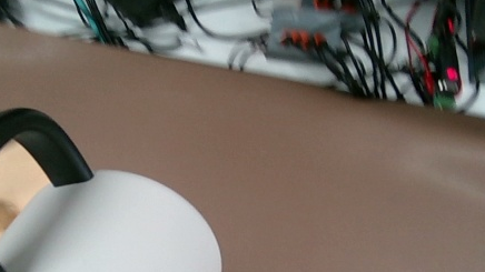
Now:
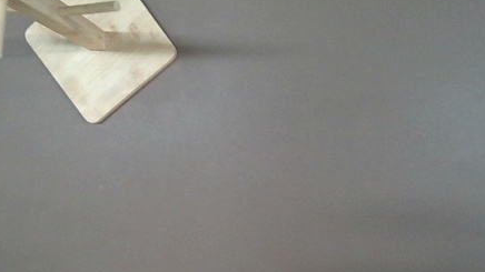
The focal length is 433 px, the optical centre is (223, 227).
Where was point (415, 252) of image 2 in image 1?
out of view
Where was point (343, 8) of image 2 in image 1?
[260, 230]
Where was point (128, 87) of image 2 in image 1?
out of view
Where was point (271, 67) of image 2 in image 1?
out of view
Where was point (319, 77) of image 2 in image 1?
out of view
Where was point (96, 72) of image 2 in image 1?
out of view
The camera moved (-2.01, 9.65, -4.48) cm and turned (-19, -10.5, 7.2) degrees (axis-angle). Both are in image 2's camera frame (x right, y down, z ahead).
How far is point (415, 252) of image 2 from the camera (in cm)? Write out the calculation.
Same point in image 1: out of view, so can't triangulate
Depth by eye ≈ 58.7 cm
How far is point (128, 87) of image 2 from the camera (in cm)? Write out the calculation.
Same point in image 1: out of view, so can't triangulate
Depth by eye ≈ 59.4 cm
